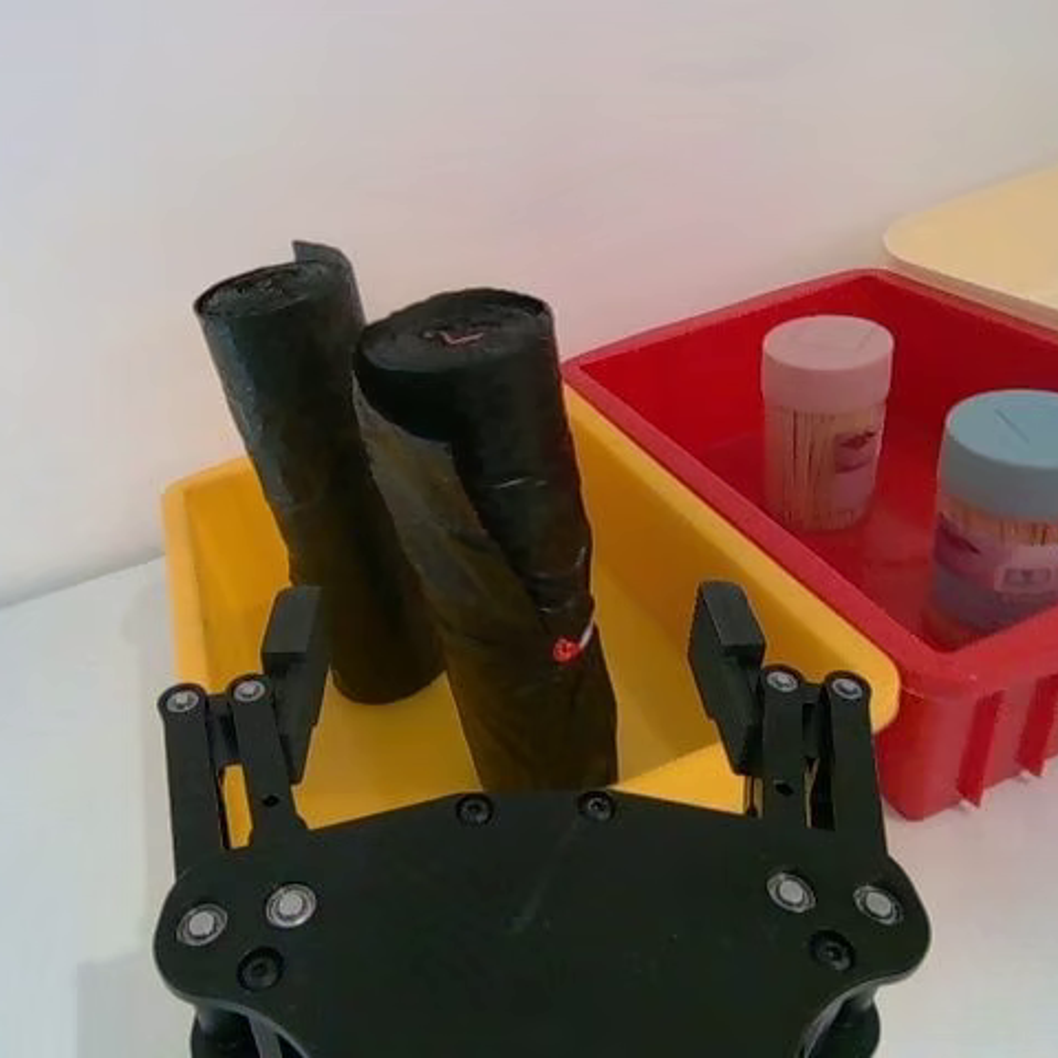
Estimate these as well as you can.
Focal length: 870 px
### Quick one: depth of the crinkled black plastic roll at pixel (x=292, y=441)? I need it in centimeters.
27.7 cm

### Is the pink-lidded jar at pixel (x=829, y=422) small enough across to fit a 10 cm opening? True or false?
true

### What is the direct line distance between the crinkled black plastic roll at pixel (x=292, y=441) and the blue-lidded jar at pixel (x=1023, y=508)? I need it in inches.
9.5 in

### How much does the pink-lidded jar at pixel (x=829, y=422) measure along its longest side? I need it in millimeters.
97 mm

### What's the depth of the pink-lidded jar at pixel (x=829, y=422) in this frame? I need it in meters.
0.371 m

